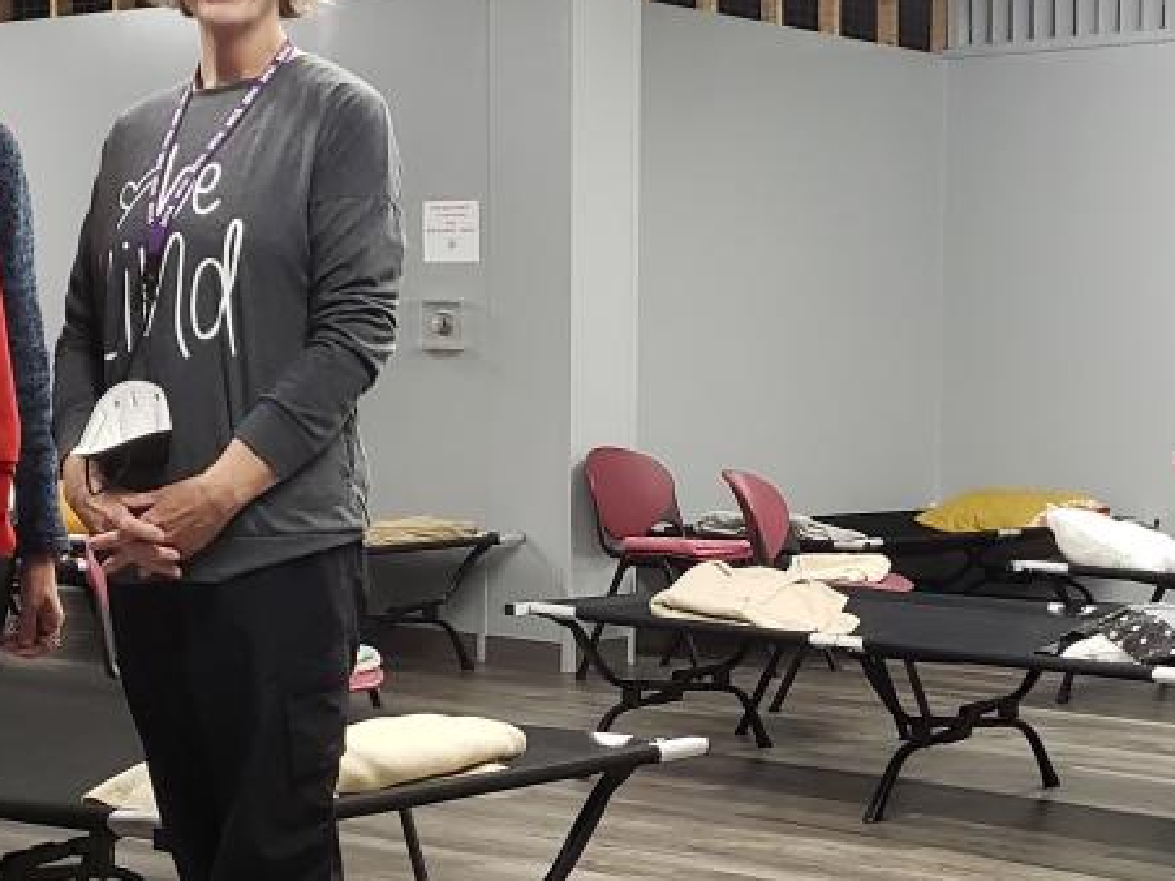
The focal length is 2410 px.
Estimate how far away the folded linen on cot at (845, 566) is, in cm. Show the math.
Endpoints: (787, 568), (891, 568)
Real size ≈ 31.7 cm
Size in pixels = 891 - 787 = 104 px
Distance from the camera = focal length * real size / size in pixels = 2410 * 31.7 / 104 = 734.6 cm
